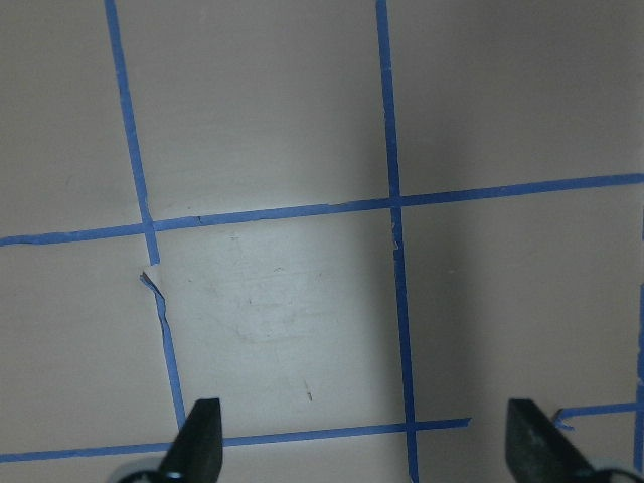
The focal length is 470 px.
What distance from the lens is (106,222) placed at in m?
0.46

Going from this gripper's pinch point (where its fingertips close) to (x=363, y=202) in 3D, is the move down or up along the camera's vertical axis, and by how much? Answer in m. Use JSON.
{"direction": "up", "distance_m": 0.097}

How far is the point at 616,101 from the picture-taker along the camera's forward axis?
43.2 centimetres

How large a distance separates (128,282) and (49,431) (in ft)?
0.64

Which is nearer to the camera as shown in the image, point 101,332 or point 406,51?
point 406,51

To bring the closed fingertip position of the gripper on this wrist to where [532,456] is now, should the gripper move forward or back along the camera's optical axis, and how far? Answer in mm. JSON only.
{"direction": "back", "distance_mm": 33}

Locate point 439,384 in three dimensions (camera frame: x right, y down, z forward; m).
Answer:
(0.120, 0.148, 0.488)

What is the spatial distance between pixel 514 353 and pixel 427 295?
0.11 m

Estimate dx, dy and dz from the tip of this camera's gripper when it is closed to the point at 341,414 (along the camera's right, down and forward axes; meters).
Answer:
(0.006, 0.124, 0.336)

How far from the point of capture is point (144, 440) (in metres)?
0.50

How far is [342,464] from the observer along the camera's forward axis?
507 millimetres

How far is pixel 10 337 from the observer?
0.48m

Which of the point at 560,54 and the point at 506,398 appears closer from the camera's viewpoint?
the point at 560,54

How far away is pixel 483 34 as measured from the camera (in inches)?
16.61

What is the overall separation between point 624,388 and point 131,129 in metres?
0.56

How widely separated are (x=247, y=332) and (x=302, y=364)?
2.62 inches

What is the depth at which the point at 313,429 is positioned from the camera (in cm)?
50.0

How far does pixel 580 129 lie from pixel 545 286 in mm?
154

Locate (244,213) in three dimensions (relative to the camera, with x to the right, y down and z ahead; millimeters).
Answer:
(-79, -29, 455)

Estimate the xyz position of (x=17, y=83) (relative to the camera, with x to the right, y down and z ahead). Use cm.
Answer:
(-28.6, -15.0, 43.3)

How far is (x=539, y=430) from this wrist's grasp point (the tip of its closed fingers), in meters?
0.06

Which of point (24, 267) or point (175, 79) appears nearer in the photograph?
point (175, 79)

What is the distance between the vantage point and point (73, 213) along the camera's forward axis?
1.499ft

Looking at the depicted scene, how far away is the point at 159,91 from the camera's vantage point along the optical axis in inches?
17.07

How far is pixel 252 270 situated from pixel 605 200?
35.0 centimetres
